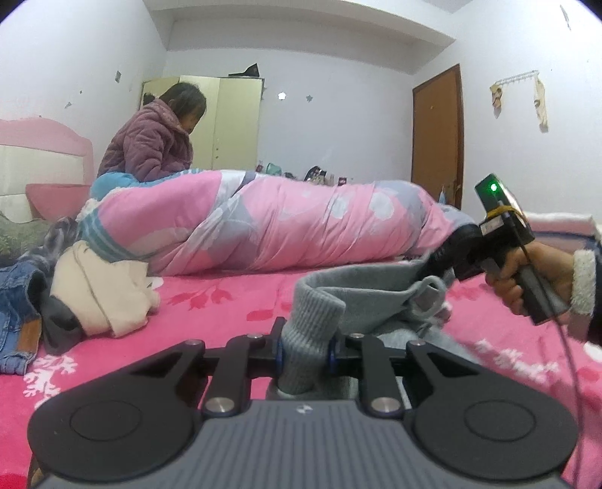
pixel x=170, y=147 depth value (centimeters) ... 84.5
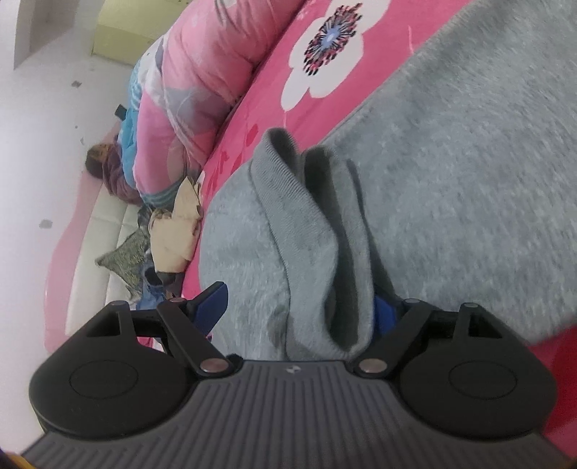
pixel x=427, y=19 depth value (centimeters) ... 17.4
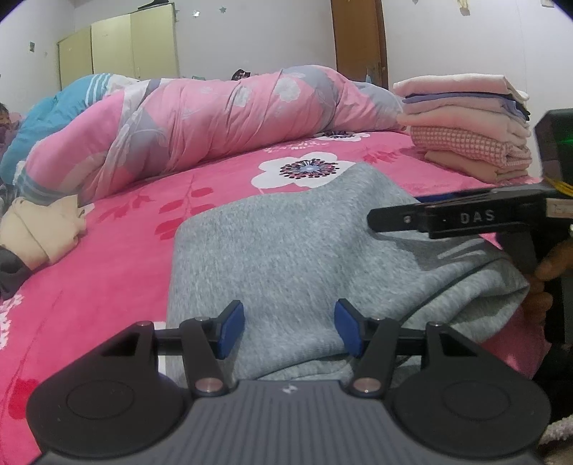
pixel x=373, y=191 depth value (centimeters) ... 23.9
